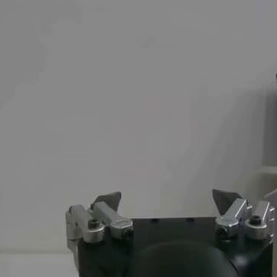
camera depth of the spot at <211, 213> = 23.1 inches
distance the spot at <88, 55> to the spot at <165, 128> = 9.5 inches
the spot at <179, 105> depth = 24.0 inches
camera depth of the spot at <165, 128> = 23.4 inches
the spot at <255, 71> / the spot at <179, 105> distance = 10.1 inches
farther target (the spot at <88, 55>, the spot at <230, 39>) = the spot at <230, 39>
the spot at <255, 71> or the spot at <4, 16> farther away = the spot at <255, 71>
